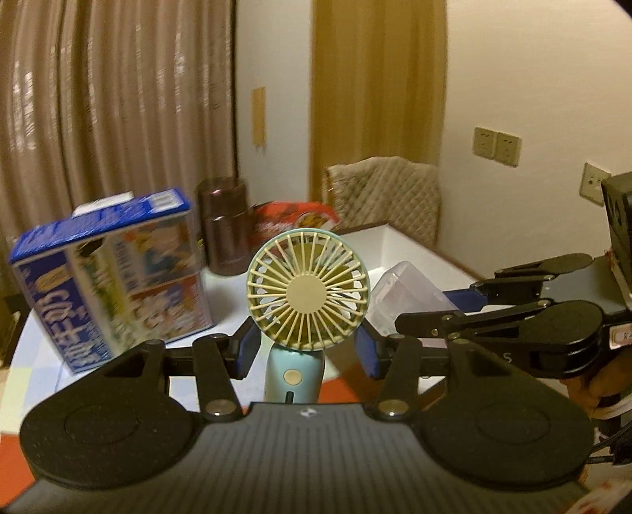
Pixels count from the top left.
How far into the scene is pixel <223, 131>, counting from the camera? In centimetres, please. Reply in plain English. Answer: Its depth is about 134.2 cm.
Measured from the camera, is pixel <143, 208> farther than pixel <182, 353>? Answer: yes
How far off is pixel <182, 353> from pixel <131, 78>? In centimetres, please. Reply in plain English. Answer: About 147.8 cm.
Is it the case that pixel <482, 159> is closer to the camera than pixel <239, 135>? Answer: yes
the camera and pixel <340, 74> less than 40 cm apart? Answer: no
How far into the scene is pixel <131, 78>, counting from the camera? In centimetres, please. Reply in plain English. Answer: I'd estimate 101.9 cm.
